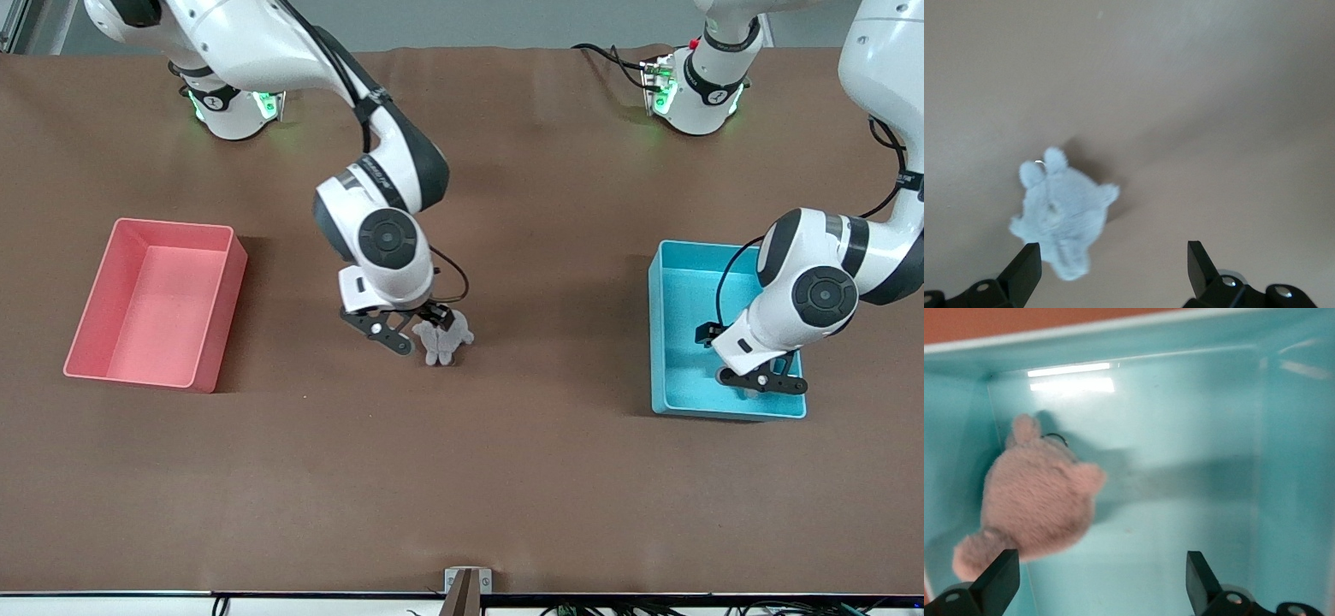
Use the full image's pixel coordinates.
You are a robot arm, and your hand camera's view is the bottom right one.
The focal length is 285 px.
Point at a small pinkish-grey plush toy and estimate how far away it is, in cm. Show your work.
Location: (1035, 500)
Endpoints: (983, 492), (1079, 539)
Span in the image = sqrt((1079 - 983)**2 + (539 - 492)**2) = 107 px
Real span ~ 7.5 cm
Depth = focal length * real span / span in the image = 285 * 7.5 / 107 = 20.0 cm
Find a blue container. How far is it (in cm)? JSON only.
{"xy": [1293, 464], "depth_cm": 17.7}
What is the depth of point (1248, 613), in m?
0.098
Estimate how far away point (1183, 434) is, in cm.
23.3
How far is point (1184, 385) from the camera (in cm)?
22.2
